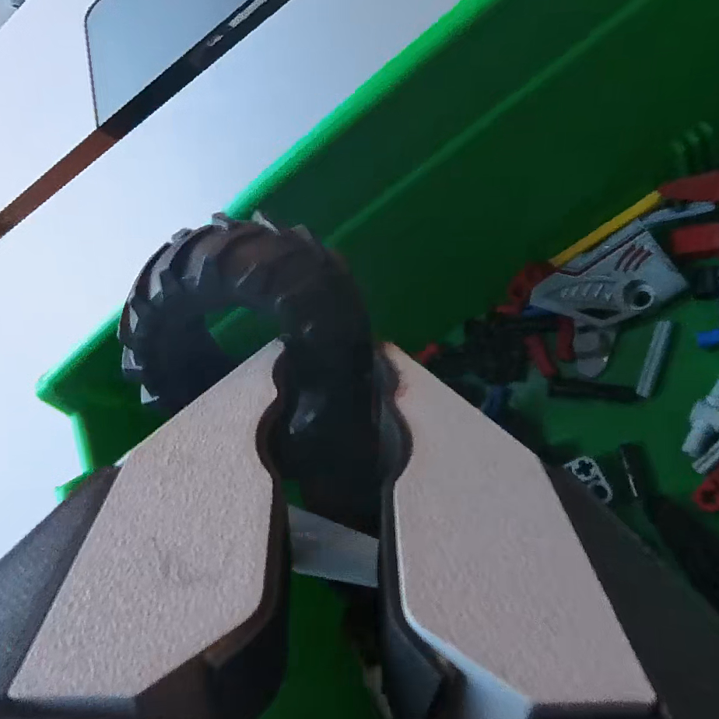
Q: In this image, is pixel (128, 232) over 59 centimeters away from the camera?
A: no
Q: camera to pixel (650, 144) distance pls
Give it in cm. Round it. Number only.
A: 18
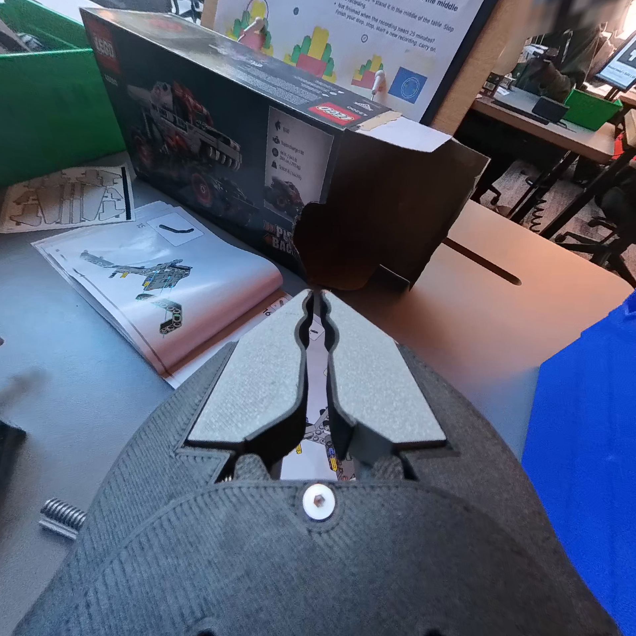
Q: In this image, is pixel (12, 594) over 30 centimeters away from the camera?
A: no
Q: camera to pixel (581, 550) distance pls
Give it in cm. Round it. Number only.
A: 13
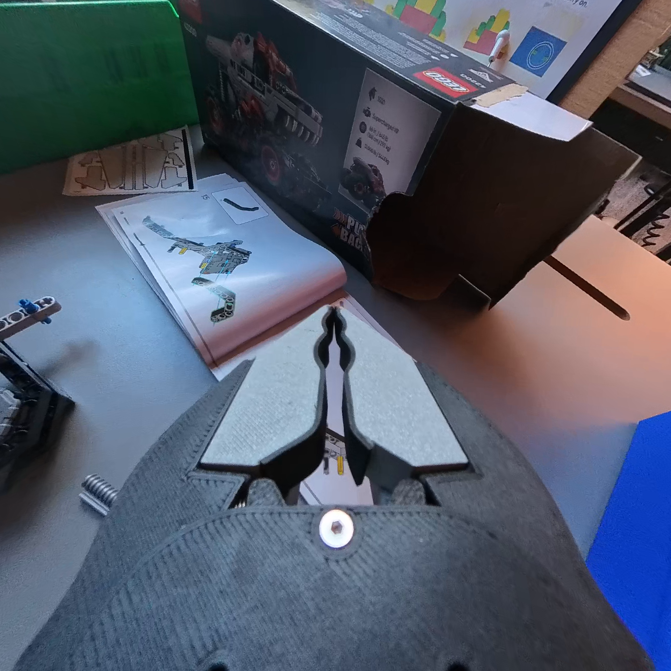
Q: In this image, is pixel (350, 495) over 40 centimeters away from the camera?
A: no
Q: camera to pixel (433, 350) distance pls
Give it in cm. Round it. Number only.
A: 24
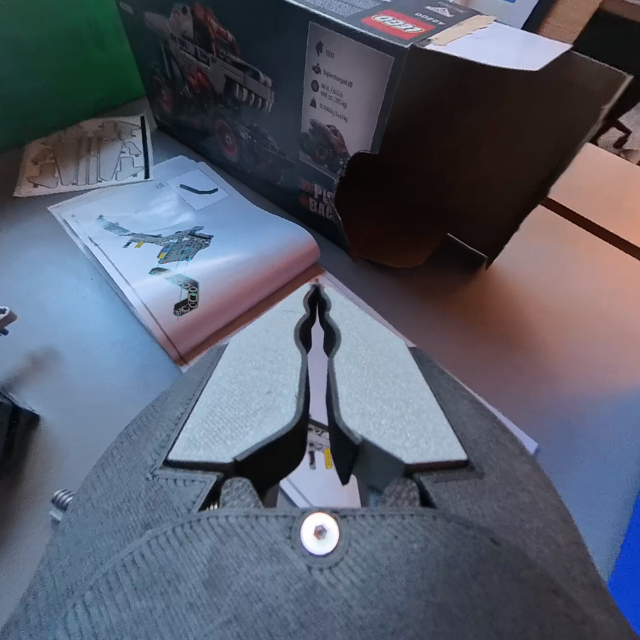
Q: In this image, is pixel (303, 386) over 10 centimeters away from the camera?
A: no
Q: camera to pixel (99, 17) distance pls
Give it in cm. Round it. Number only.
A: 28
